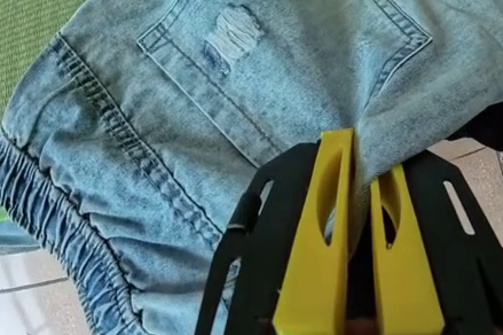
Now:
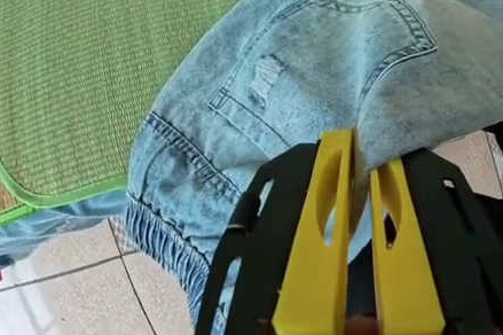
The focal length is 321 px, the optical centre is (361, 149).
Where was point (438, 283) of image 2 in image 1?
on the gripper
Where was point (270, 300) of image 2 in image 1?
on the gripper
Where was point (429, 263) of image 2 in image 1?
on the gripper
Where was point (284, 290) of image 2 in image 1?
on the gripper
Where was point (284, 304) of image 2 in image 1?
on the gripper
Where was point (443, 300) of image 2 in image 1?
on the gripper
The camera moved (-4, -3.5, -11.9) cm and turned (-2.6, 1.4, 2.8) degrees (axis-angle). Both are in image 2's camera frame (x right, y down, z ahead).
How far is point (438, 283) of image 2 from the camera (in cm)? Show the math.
In image 1: it moves with the camera, so can't triangulate
Estimated depth ≈ 7.1 cm
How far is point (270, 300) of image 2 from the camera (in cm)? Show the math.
In image 1: it moves with the camera, so can't triangulate
Estimated depth ≈ 6.6 cm
